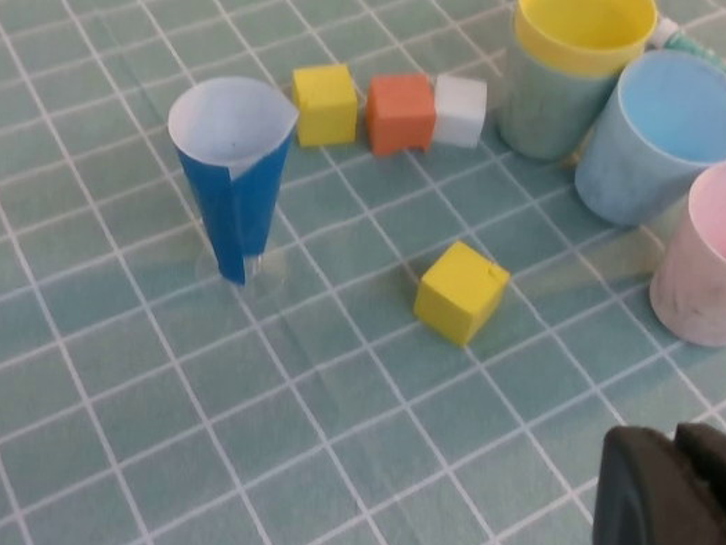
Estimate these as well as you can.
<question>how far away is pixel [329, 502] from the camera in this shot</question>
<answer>415 mm.</answer>
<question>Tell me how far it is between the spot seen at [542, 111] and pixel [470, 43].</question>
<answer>130 mm.</answer>
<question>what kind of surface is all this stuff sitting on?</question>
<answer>it's a green-grey surface with a grid of pale lines, like tiles.</answer>
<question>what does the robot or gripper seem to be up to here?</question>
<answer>it looks like it's set up to pick up or sort small objects, though nothing is clearly being held yet.</answer>
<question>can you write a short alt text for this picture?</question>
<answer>colorful cups and small blocks on a grid-patterned surface, with the dark tip of a gripper in the corner.</answer>
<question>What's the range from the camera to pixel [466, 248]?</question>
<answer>459 mm.</answer>
